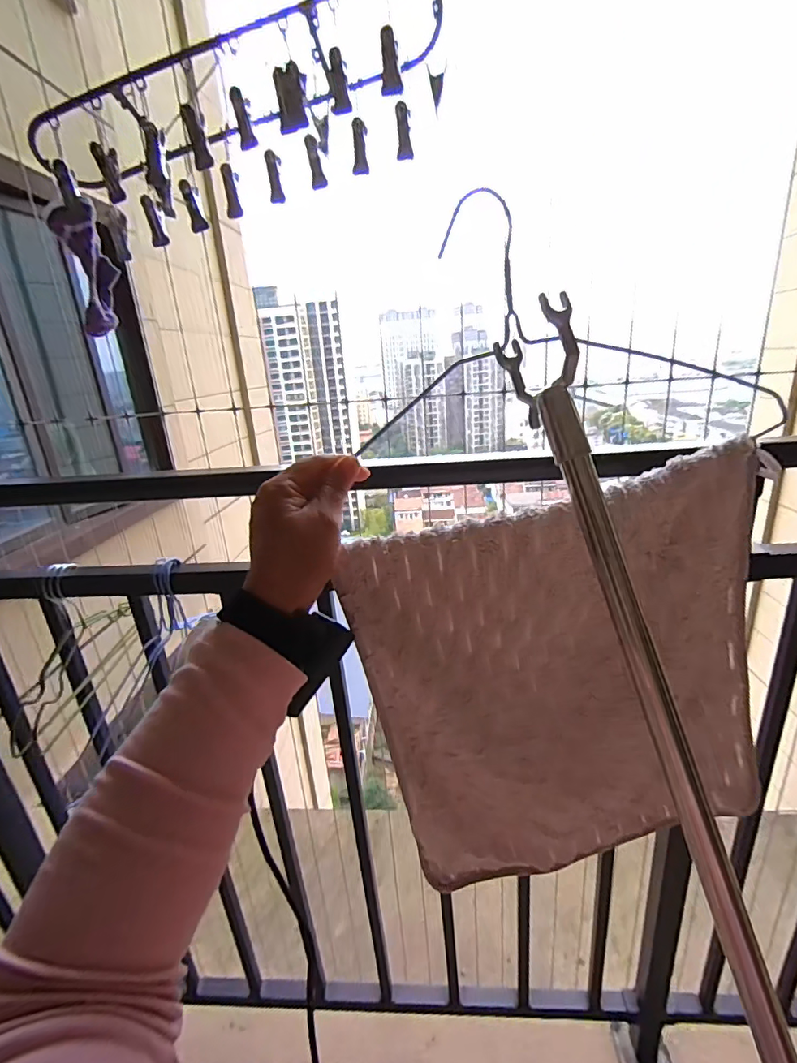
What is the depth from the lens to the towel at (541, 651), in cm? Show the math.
Opposite edges: (334, 575), (766, 462)
True size across the line of sight ≈ 37.2 cm
Size in pixels = sqrt((766 - 334)^2 + (575 - 462)^2) = 447 px
Focal length ≈ 480 px
Distance = focal length * true size / size in pixels = 480 * 37.2 / 447 = 39.9 cm
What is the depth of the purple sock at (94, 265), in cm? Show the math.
Opposite edges: (63, 203), (110, 333)
True size across the line of sight ≈ 15.2 cm
Size in pixels = sqrt((110 - 63)^2 + (333 - 203)^2) = 138 px
Distance = focal length * true size / size in pixels = 480 * 15.2 / 138 = 52.9 cm
